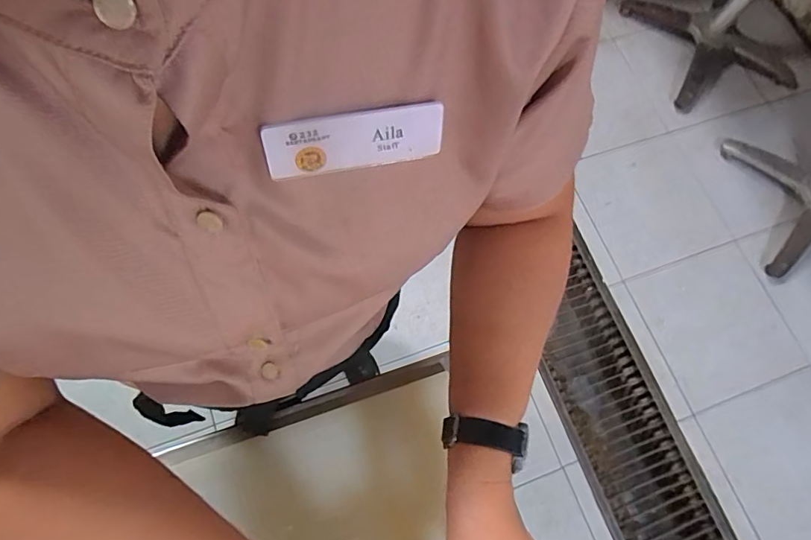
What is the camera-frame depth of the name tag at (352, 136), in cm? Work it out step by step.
Opposite edges: (264, 152), (443, 127)
Real size across the line of sight ≈ 7.7 cm
Size in pixels = √((443 − 264)² + (152 − 127)²) = 181 px
Focal length ≈ 490 px
Distance = focal length × real size / size in pixels = 490 × 7.7 / 181 = 20.8 cm
